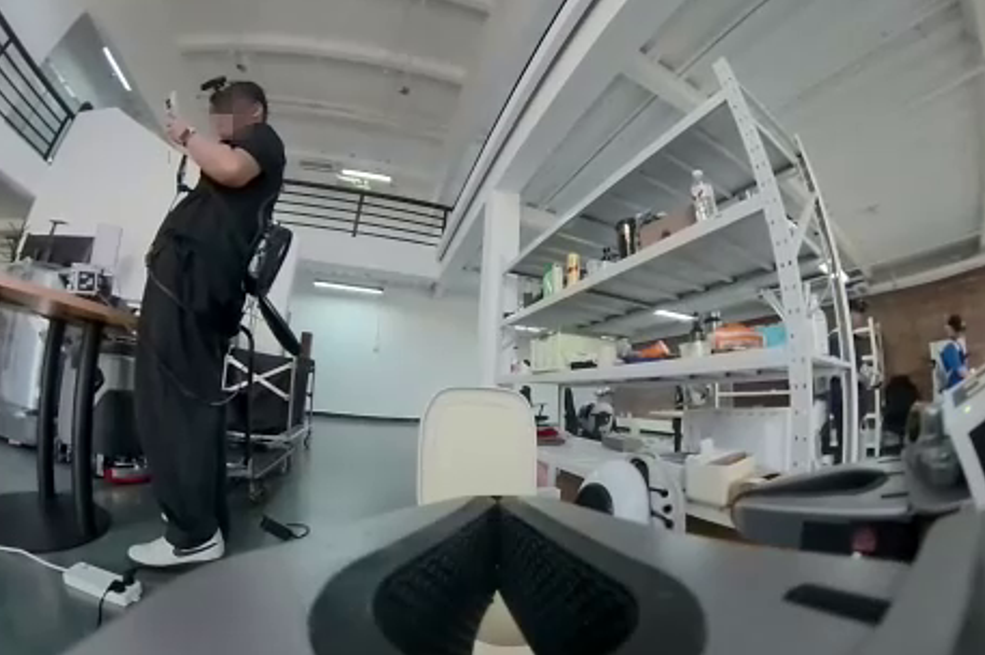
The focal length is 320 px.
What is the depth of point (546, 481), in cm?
240.1
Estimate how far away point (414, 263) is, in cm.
422.0
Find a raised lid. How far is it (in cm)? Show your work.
Position in the image: (477, 444)
Opposite edges: (418, 447), (535, 442)
Apparent size = sqrt((535 - 418)^2 + (447 - 442)^2) = 117 px
True size: about 17.8 cm
Distance = focal length * true size / apparent size = 320 * 17.8 / 117 = 48.7 cm
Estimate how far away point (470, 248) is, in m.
3.519
